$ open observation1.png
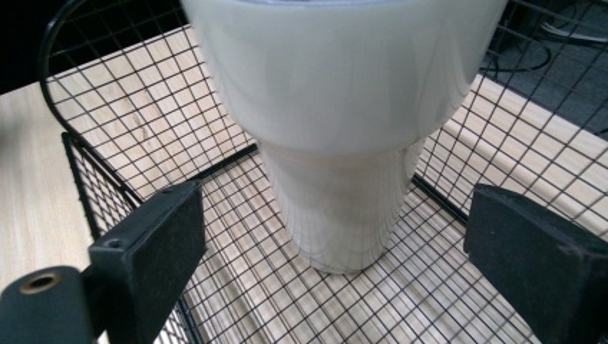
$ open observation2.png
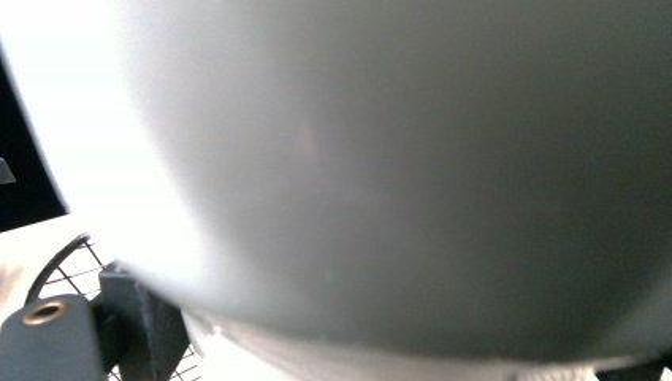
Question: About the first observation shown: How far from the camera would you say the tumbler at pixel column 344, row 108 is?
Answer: Approximately 7.8cm.

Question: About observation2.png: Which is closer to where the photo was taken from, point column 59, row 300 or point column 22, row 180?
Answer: Closer: point column 59, row 300

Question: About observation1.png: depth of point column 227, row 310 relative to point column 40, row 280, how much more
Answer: By about 15.9cm.

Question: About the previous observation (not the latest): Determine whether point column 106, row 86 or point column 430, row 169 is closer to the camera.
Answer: Point column 430, row 169, by the look of it.

